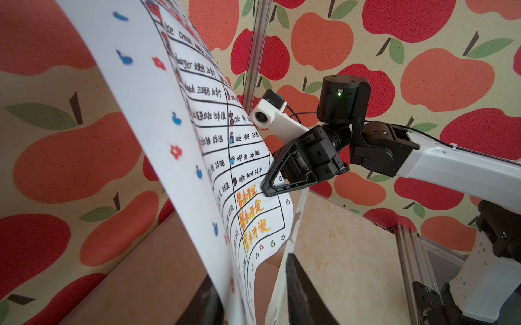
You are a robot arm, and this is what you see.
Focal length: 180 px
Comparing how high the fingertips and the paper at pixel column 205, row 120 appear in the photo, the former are lower.
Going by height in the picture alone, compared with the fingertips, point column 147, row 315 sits lower.
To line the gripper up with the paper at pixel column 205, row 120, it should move 37 millimeters to the left and 53 millimeters up.
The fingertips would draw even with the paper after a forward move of 65 millimeters.
